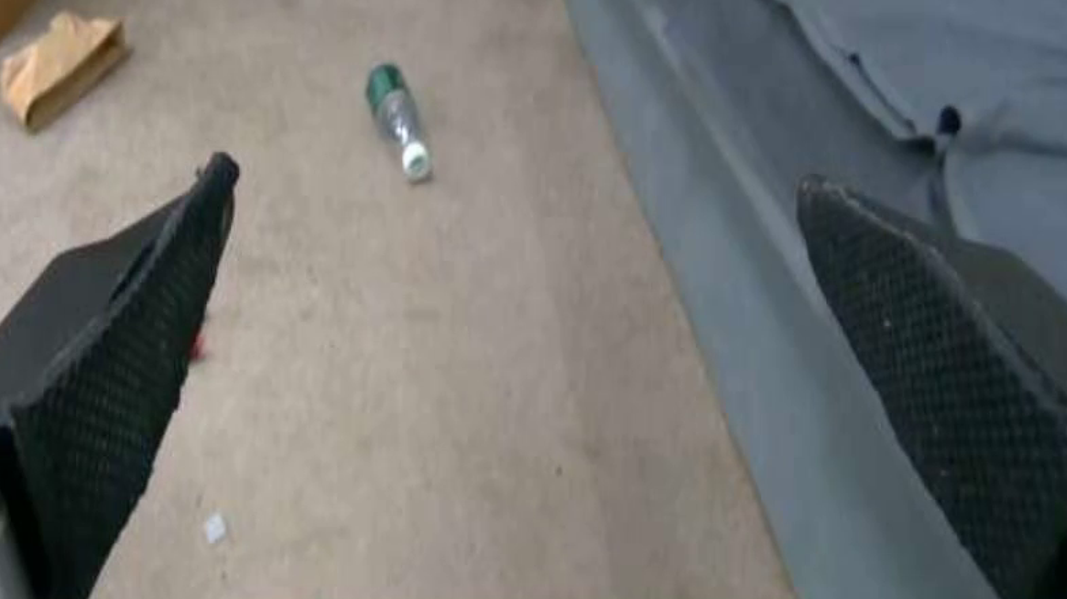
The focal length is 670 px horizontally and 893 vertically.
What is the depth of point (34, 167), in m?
0.80
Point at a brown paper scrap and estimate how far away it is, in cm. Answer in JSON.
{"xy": [57, 68], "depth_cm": 87.3}
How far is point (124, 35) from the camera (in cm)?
103.9
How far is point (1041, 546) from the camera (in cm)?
7.1
